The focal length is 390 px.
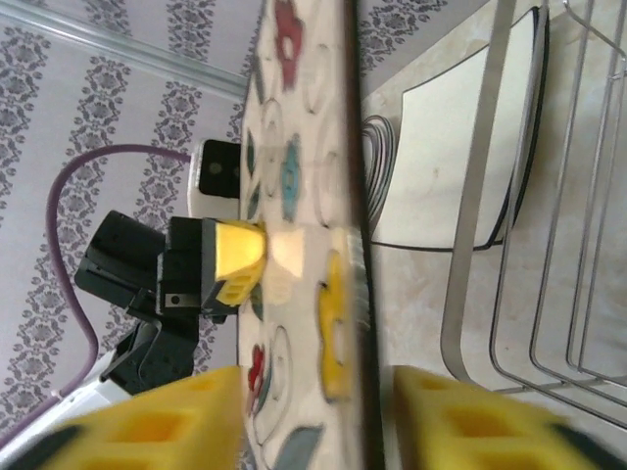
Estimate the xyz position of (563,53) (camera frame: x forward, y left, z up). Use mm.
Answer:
(329, -216, 161)

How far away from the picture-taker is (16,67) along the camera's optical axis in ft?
2.200

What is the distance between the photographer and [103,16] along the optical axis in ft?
2.131

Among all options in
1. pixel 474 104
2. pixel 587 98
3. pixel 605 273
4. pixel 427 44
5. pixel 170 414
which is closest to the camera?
pixel 170 414

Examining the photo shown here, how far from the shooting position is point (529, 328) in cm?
30.3

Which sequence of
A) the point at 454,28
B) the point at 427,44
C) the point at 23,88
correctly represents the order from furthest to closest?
1. the point at 23,88
2. the point at 427,44
3. the point at 454,28

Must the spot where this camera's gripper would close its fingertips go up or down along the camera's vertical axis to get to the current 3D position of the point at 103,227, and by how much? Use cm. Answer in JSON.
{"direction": "up", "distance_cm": 4.5}

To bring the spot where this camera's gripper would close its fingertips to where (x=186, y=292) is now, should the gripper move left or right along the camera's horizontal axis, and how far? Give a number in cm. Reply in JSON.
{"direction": "left", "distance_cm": 8.7}

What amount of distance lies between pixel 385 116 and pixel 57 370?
0.734 m

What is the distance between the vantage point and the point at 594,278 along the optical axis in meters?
0.264

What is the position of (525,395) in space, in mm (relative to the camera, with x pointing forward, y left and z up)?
(293, -163, -120)

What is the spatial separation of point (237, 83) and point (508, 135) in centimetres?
56.8

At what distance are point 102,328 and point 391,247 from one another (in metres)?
0.556

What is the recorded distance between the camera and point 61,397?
0.359 m

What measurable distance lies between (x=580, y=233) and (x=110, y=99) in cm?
77.1

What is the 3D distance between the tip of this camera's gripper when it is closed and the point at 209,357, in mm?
739

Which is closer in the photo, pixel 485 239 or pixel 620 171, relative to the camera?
pixel 620 171

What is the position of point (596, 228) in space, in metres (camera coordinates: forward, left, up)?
(0.271, -0.201, 0.007)

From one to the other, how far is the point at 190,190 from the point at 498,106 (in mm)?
318

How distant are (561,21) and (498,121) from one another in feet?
0.314

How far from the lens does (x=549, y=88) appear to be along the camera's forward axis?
0.335 m

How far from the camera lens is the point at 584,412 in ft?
0.824

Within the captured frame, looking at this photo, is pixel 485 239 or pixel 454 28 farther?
pixel 454 28

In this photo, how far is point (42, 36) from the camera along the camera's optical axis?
2.238 ft

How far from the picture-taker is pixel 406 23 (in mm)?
515

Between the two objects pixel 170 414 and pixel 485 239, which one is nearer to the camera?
pixel 170 414

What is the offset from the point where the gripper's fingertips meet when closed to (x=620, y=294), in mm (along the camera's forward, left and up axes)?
(153, -198, 0)
